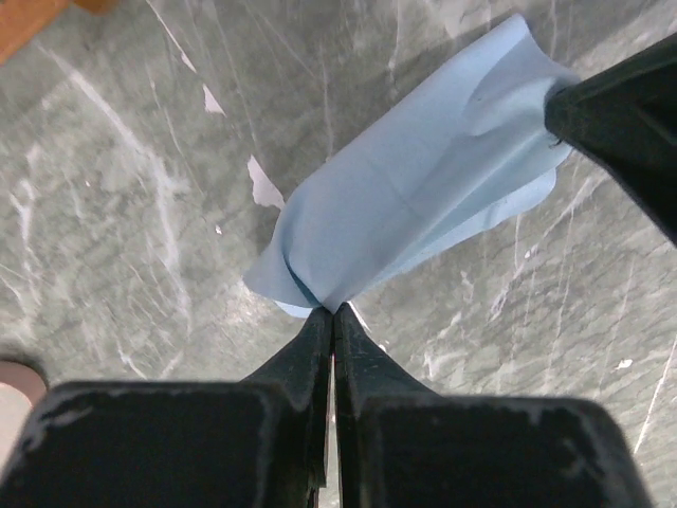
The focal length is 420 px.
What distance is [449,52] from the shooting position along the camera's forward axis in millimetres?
148

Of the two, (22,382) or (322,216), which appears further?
(22,382)

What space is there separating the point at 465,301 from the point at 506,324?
1.16 inches

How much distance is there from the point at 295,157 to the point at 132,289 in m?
0.094

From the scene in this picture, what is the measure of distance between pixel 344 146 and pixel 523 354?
0.504 ft

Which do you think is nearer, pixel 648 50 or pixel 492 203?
pixel 648 50

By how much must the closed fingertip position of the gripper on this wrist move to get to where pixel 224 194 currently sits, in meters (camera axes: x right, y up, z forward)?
(-0.046, 0.044, 0.016)

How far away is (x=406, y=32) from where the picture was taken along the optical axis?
14.3 cm

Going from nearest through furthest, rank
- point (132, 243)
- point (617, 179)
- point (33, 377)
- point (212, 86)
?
point (617, 179), point (212, 86), point (132, 243), point (33, 377)

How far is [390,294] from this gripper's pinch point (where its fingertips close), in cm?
5.4

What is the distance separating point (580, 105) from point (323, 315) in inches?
3.91

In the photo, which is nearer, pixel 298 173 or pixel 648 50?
pixel 648 50

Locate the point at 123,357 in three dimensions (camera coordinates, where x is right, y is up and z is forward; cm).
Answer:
(-10.5, -4.9, 20.1)

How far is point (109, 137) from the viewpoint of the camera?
5.91 inches

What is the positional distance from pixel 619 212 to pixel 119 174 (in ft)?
0.707

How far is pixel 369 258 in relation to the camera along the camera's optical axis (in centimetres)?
14.3

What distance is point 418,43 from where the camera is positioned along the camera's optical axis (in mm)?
145

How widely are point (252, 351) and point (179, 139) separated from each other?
0.107 metres

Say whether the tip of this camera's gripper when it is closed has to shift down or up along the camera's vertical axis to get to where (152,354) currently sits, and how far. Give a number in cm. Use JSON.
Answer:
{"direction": "down", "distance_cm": 2.9}

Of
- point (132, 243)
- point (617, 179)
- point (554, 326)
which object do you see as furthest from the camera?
point (554, 326)

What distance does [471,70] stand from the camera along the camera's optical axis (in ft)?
0.468

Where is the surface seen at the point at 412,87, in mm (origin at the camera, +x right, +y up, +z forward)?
(28, 63, 153)

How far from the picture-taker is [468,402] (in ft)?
0.108

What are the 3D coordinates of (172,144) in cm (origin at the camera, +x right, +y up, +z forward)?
(-6.1, 4.2, 15.4)

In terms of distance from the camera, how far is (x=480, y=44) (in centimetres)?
14.1

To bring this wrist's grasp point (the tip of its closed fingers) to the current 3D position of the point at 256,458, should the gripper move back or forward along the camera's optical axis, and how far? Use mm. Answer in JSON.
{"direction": "back", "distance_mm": 117}

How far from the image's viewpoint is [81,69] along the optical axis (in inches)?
5.46
